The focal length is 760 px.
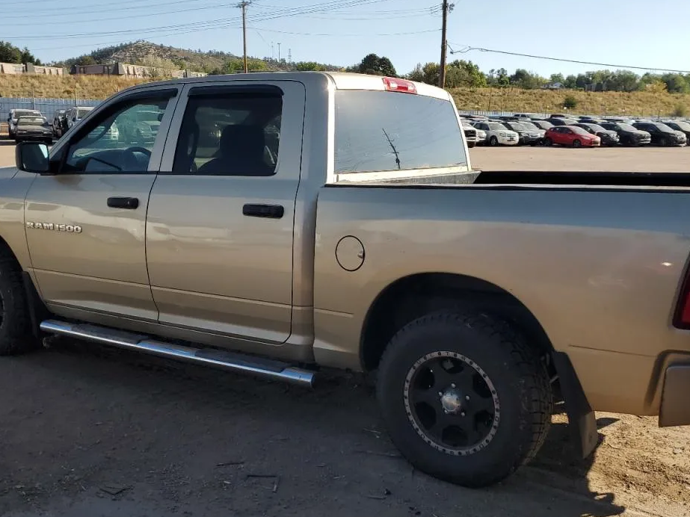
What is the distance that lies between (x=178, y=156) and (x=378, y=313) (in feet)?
5.31

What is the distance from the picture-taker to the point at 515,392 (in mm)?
3413

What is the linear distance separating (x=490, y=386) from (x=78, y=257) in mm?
2950

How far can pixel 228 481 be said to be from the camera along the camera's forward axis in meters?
3.80

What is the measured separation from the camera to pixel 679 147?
4550cm

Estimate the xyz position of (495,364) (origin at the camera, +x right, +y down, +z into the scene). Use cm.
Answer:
(68, 49, 345)

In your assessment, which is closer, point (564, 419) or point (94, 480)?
point (94, 480)

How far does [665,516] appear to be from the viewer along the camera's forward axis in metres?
3.43

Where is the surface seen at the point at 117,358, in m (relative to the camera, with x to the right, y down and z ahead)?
(-1.69, 0.75, 5.74)

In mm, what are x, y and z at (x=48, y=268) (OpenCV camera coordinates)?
(-2015, 70, 5278)

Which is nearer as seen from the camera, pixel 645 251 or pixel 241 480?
pixel 645 251

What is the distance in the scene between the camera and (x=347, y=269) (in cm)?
390

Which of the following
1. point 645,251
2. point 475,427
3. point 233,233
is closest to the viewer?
point 645,251

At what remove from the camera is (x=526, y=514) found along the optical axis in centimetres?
346

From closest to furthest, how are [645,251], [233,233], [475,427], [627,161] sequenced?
[645,251]
[475,427]
[233,233]
[627,161]

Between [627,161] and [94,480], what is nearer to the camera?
[94,480]

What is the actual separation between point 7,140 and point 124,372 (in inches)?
1449

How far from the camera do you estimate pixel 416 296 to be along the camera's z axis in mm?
4018

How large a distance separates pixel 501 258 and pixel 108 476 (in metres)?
2.23

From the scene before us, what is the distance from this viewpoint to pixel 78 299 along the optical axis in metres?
5.22

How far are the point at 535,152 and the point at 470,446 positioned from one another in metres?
36.5

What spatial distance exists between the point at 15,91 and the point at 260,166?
7039 centimetres

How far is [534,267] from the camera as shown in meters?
3.32
